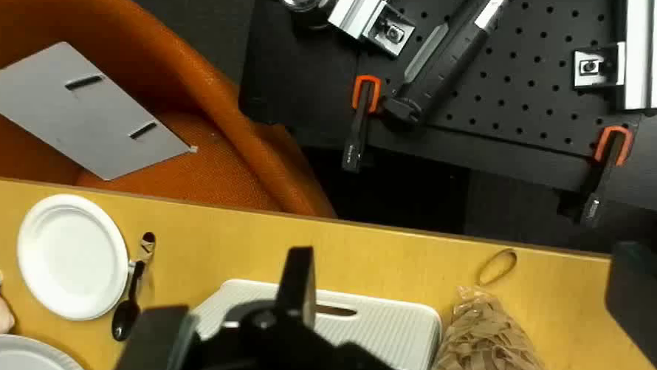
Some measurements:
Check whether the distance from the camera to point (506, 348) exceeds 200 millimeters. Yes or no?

Yes

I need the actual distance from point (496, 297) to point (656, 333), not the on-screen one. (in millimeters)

509

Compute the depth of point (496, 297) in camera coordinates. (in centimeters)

61.4

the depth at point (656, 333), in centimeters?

12.7

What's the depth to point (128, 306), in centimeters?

74.7

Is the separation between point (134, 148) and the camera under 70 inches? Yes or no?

Yes

